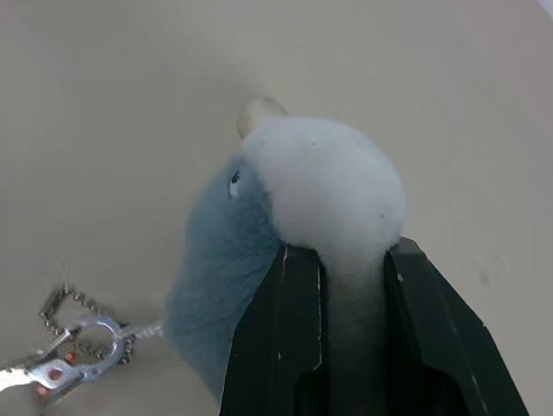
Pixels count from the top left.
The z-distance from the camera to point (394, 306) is 7.2 centimeters.
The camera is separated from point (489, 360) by 6.2 centimeters.
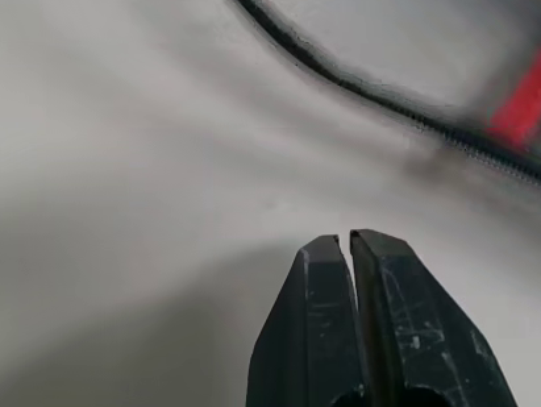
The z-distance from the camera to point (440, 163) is 15.7 centimeters.
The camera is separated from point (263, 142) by 14.8 centimeters.
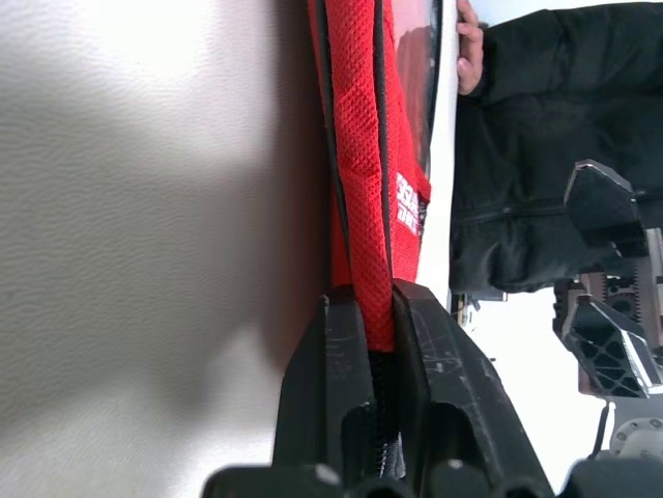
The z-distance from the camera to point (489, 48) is 69.6 centimeters.
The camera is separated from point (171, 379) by 8.2 centimeters.
